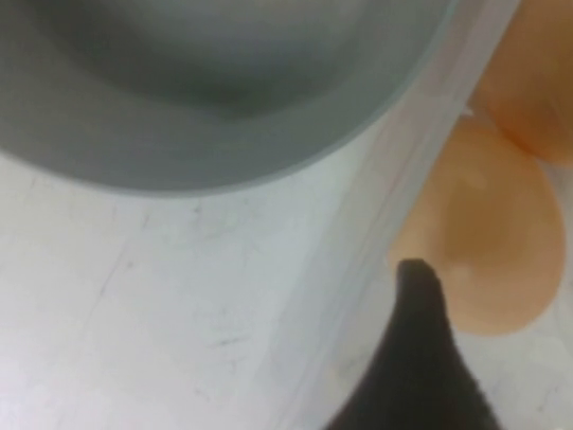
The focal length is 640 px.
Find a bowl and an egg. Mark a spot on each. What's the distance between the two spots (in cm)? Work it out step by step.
Bowl: at (163, 70), depth: about 17.3 cm
Egg: at (483, 222), depth: about 15.3 cm
Gap in the image plane: about 9.1 cm
Depth gap = 17.3 - 15.3 = 2.0 cm
Straight-line distance = sqrt(gap in the image plane^2 + depth gap^2) = sqrt(9.1^2 + 2.0^2) = 9.3 cm
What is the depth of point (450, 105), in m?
0.180
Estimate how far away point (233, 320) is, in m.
0.187
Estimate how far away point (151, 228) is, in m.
0.181
